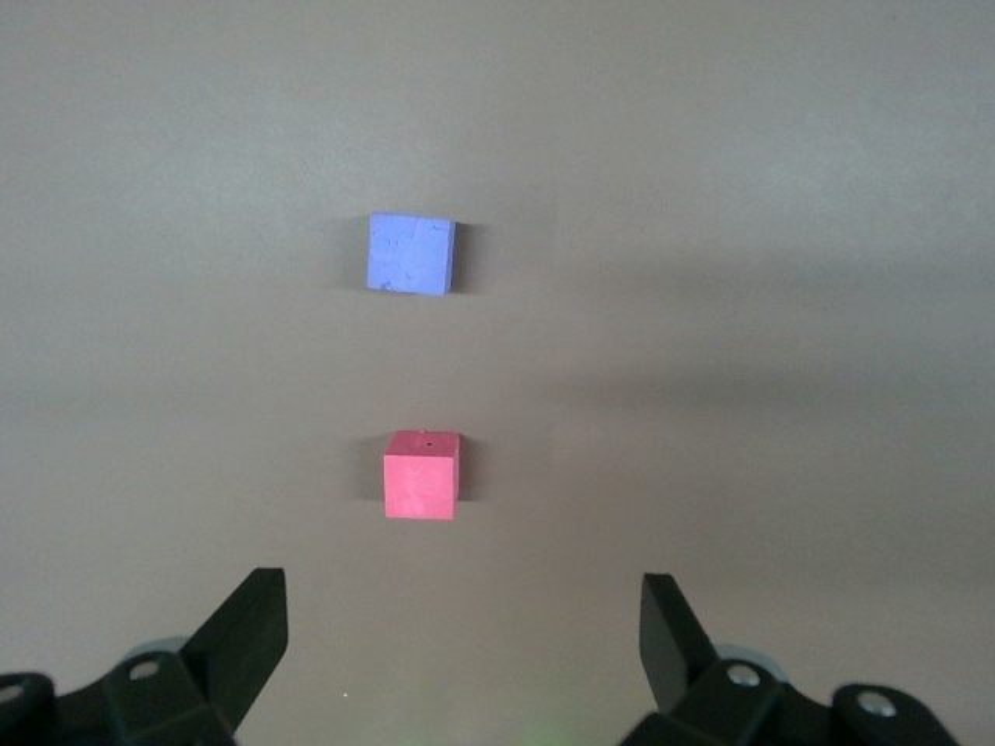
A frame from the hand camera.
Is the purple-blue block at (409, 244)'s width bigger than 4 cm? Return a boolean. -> True
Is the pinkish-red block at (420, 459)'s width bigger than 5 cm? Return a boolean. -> True
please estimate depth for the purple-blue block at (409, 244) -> 46.7 cm
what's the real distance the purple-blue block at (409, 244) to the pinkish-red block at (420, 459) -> 17.8 cm
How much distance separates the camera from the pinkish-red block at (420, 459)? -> 51.2 cm
